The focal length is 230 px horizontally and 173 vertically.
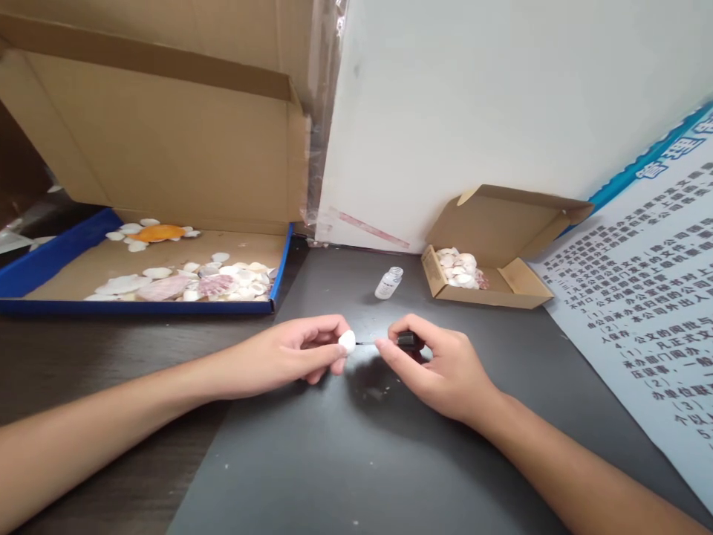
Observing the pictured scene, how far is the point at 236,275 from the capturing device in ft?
0.94

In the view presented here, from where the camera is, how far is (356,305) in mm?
320

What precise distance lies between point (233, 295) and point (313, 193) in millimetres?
208

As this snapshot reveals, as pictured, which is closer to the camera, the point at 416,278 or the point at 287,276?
the point at 287,276

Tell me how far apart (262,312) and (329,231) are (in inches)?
7.47

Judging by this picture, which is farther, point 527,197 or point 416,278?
point 416,278

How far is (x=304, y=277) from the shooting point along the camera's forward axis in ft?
1.12

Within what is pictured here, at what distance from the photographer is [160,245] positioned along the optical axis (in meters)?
0.35

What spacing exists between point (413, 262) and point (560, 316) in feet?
0.81

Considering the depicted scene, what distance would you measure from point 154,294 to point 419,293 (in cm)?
32.7

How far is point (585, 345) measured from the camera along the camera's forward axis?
1.033 ft

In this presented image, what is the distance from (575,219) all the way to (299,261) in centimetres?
41.5

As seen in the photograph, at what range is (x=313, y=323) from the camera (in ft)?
0.69

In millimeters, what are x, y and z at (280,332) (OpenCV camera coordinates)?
(-62, 70, 192)

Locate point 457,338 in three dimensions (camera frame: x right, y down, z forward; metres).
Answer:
(0.084, 0.078, 0.193)

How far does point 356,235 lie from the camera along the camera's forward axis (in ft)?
1.30

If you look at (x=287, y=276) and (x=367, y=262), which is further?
(x=367, y=262)

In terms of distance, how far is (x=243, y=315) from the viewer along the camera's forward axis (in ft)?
0.92

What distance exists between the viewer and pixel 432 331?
0.641 feet

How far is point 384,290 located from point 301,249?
0.583 ft

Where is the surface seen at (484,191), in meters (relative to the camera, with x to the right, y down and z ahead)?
(0.166, -0.130, 0.298)
